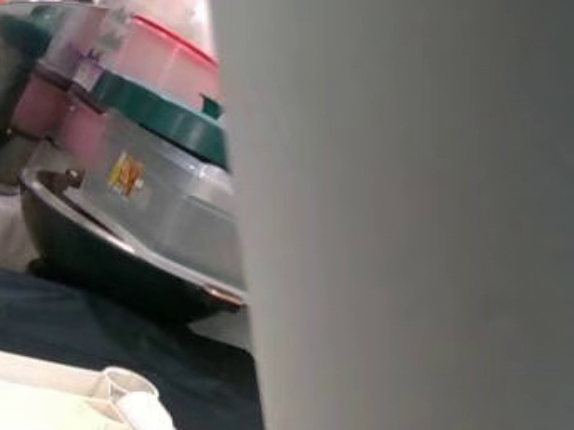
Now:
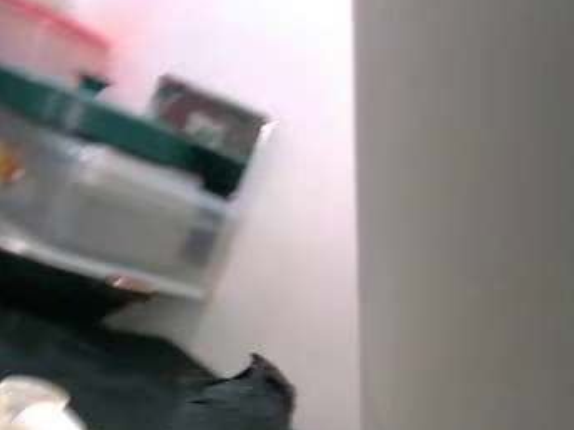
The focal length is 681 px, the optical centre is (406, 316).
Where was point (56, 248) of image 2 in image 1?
[162, 253]
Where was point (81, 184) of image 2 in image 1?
[193, 199]
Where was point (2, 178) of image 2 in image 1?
[125, 185]
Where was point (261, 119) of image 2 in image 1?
hidden
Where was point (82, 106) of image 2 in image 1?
[204, 128]
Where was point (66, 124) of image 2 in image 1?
[187, 143]
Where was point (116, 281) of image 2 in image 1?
[212, 290]
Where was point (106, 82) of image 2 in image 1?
[223, 108]
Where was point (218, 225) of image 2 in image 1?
hidden
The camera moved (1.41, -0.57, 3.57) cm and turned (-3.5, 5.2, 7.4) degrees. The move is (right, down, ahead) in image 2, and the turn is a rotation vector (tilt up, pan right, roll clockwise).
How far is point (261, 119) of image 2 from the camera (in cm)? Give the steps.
Same point in image 1: hidden, so can't triangulate
Depth ≈ 103.0 cm
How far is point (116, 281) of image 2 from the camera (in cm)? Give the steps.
Same point in image 1: (212, 290)
Lens distortion: small
With the camera's turn undone = (212, 290) rotated by (3.5, -5.2, -7.4) degrees = (138, 277)
Parallax in x = 138 - 116 = 22 px
Pixels from centre = 138 - 406 = -268 px
Depth = (focal length · move right - pixels from centre · move ahead) / parallax = (681 · 1.41 - (-268) · 3.57) / 22 = (960.21 - (-956.76)) / 22 = 1916.97 / 22 = 87.1 cm
